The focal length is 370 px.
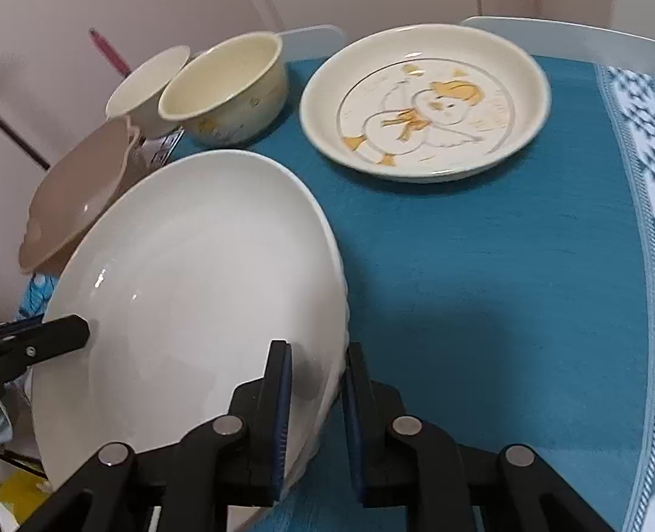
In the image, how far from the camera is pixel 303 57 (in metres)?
0.323

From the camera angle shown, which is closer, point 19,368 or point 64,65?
point 19,368

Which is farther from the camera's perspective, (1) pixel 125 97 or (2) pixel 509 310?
(1) pixel 125 97

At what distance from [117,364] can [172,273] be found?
0.181 ft

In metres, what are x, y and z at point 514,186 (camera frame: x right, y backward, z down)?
(0.113, -0.199, -0.047)

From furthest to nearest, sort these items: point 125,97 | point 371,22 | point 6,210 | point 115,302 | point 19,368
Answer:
point 371,22 > point 6,210 > point 125,97 > point 115,302 > point 19,368

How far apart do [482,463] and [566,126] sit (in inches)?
9.29

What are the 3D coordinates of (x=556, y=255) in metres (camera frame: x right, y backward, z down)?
(0.124, -0.174, -0.005)

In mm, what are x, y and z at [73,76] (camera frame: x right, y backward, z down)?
(-587, -632, -441)

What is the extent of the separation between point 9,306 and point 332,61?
0.826m

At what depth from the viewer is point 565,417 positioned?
5.40 inches

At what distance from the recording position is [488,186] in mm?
205

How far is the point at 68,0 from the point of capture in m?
0.536

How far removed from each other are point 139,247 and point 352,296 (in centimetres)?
11.8

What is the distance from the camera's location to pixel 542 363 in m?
0.153

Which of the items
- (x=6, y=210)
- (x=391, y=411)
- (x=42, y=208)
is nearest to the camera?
(x=391, y=411)

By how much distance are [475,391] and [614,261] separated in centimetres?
10.6

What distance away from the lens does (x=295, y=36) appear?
305 mm

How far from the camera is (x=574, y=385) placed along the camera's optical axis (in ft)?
0.467

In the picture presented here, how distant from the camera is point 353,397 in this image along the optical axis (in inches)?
3.34

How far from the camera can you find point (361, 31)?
3.781ft

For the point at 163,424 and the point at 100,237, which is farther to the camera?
the point at 100,237

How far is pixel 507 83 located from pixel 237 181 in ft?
0.683
